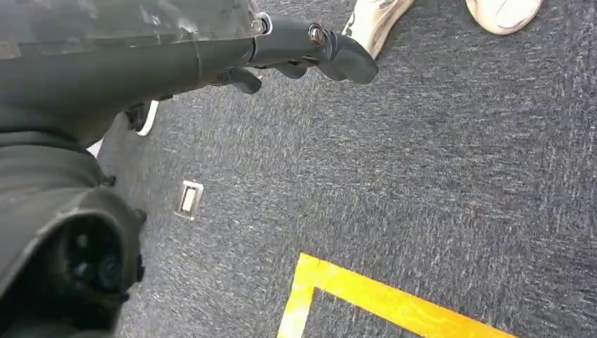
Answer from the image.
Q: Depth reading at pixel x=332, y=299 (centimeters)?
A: 69.2
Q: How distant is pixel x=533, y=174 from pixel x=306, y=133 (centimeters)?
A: 52.1
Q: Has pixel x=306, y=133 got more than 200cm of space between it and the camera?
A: no
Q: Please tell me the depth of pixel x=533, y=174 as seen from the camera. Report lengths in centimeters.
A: 53.7
